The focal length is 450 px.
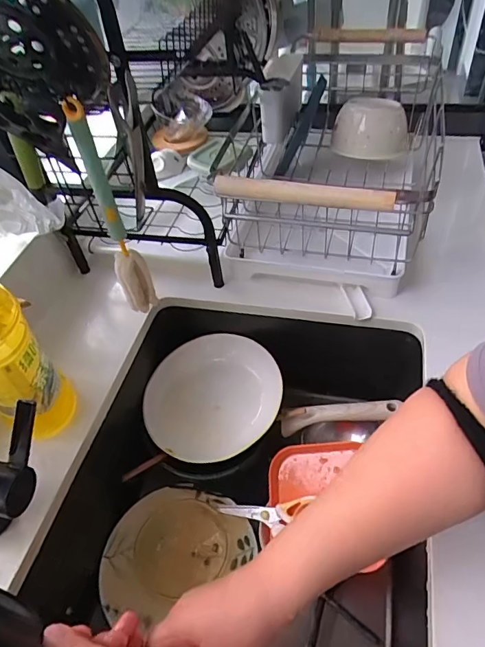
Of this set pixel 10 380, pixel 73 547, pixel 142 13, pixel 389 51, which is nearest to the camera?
pixel 10 380

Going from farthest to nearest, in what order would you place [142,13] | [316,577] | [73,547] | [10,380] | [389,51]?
[389,51] > [142,13] > [73,547] > [10,380] > [316,577]

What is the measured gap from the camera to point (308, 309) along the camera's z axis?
613 millimetres

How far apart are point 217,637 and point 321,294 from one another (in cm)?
42.0

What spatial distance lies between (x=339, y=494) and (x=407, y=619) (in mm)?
319

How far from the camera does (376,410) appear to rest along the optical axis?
0.607 metres

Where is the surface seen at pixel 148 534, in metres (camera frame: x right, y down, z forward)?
(-0.123, 0.276, 0.592)

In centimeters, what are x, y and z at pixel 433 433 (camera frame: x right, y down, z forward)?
(13.4, 7.7, 31.8)

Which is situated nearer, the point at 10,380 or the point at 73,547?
the point at 10,380

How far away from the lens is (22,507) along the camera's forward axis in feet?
1.264

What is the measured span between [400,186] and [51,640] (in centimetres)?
71.6

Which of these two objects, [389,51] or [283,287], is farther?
[389,51]

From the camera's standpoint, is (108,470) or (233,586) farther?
(108,470)

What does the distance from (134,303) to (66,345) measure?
0.247m

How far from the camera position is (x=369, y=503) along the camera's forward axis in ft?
1.045

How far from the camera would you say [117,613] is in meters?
0.542

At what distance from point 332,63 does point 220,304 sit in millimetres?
499

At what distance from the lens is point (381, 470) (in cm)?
32.3

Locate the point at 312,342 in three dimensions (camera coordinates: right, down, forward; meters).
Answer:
(0.102, 0.028, 0.663)

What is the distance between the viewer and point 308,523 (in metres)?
0.335

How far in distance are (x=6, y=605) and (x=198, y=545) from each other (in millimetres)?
455

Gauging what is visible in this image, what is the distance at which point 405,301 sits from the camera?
2.018 ft

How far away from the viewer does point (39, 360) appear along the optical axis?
474mm
